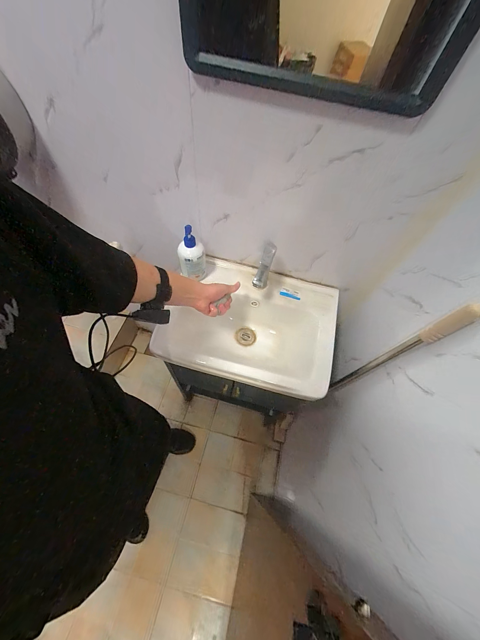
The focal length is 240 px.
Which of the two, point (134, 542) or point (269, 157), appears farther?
point (134, 542)

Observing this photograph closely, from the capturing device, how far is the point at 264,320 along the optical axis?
2.661 feet

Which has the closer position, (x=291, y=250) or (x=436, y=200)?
(x=436, y=200)

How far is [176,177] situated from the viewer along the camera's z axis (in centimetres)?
61.6

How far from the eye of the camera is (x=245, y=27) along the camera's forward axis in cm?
33.2

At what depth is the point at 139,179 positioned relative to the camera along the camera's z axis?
2.099 ft

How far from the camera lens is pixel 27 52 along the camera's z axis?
1.510 feet

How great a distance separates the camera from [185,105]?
479 millimetres

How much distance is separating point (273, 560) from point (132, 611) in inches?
23.91

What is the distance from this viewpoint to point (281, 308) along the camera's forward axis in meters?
0.766

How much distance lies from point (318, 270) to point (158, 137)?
53.9cm

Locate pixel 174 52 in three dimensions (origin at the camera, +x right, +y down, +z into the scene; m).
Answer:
(-0.110, -0.454, 0.413)

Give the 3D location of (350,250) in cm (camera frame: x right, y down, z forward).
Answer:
(30.5, -19.2, 67.5)

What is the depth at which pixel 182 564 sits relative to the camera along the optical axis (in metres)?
1.058

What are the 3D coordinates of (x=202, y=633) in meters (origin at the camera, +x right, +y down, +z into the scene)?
(-0.150, 1.245, 0.967)

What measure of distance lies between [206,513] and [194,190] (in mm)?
1349

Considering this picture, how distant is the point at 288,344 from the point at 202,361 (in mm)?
274

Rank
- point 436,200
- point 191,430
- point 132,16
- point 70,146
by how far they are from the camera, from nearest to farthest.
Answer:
point 132,16, point 436,200, point 70,146, point 191,430

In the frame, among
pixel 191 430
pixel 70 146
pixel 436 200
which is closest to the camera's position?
pixel 436 200

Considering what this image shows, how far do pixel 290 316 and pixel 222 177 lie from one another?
17.03 inches

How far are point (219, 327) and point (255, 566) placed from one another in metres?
1.050

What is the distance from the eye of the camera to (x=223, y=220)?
2.260ft

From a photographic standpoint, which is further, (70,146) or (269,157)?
(70,146)
